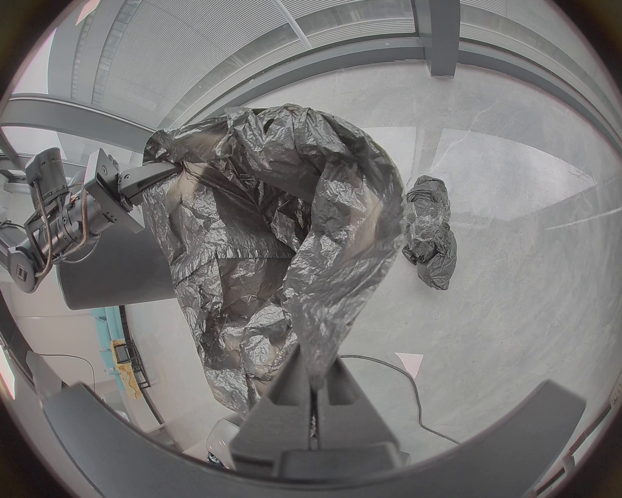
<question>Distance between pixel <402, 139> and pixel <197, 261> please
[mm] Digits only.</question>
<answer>413</answer>
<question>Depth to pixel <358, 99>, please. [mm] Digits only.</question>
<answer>333</answer>
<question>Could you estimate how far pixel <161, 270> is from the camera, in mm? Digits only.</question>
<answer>303</answer>
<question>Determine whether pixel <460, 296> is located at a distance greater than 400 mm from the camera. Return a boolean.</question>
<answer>false</answer>
